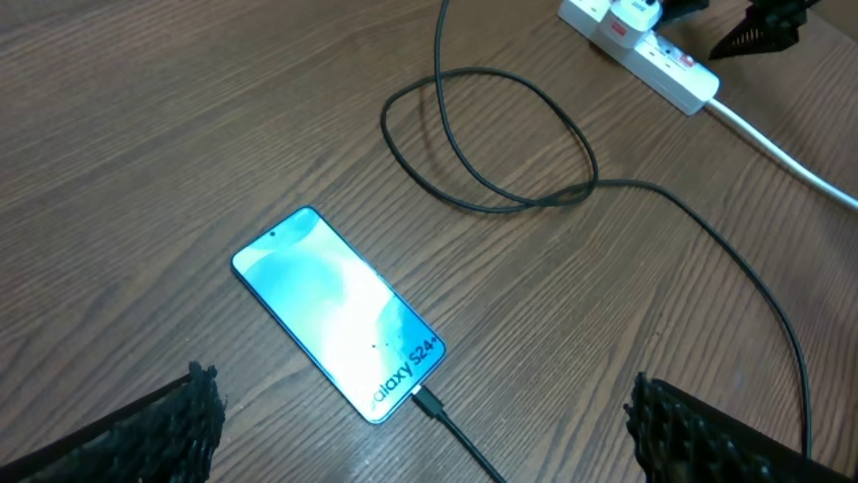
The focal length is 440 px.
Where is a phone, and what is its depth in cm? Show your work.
Position in the image: (377, 349)
Edge pixels: (263, 235), (413, 388)
Apparent size = √((413 − 263)² + (388 − 235)²) = 214 px
Physical size ≈ 15.6 cm
Distance from the camera = focal length × physical size ÷ apparent size = 440 × 15.6 ÷ 214 = 32.1 cm
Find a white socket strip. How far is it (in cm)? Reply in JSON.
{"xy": [680, 79], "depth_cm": 48.7}
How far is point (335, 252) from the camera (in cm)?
32.9
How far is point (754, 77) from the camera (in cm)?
56.0
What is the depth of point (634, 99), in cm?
49.2
